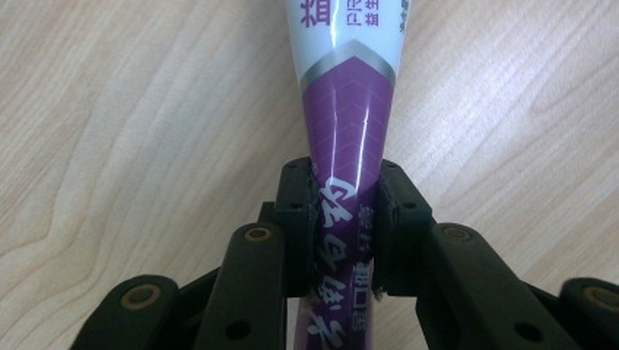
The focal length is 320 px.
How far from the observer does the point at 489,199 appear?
0.415 ft

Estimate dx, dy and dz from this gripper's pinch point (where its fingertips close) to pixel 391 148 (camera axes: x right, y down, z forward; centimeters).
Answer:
(2.2, -1.3, 1.3)

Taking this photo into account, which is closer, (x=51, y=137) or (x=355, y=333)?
(x=355, y=333)

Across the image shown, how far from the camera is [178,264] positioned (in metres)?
0.135

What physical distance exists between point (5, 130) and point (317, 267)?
0.460 ft

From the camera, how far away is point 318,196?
85mm

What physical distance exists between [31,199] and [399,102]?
157 mm

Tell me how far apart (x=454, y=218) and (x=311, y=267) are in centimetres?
7.5

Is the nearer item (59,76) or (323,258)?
(323,258)

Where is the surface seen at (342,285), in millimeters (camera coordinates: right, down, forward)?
(9, 29, 84)

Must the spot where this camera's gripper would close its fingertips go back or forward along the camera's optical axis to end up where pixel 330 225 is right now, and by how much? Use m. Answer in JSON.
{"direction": "back", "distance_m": 0.027}

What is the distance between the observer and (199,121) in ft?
0.411

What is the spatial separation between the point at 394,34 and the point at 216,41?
0.073 metres

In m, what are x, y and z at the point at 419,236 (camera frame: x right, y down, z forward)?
(0.026, 0.015, 0.075)

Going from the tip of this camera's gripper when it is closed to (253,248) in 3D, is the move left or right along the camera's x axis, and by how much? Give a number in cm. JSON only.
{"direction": "left", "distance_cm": 2.2}

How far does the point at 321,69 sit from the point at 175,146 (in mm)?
77

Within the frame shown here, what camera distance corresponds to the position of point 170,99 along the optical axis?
124mm

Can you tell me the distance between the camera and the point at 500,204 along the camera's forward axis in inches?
4.99

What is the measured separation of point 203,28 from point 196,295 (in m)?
0.099

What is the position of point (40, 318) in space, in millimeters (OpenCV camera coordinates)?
(-121, 64, 142)

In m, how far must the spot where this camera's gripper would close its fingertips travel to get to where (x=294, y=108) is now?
0.034

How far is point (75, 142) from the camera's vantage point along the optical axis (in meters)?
0.128

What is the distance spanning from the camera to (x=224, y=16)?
0.119 m

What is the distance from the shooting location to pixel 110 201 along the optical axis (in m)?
0.132
